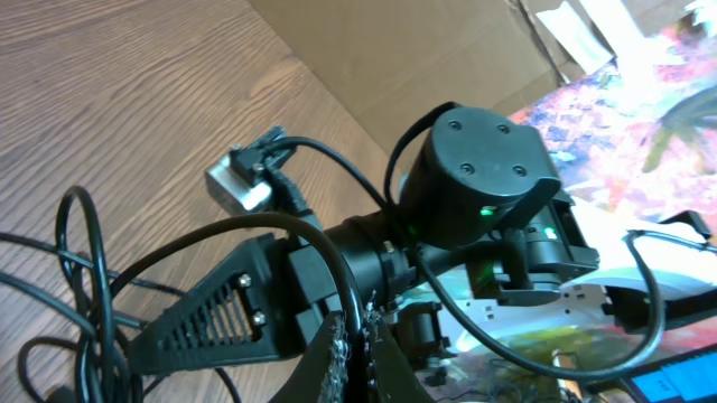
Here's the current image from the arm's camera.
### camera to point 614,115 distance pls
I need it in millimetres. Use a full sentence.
From the viewpoint of this photo, point 614,115 is 849 millimetres away.

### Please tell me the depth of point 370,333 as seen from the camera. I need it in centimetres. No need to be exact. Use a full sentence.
Point 370,333 has a depth from the camera of 8 centimetres.

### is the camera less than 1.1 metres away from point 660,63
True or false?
true

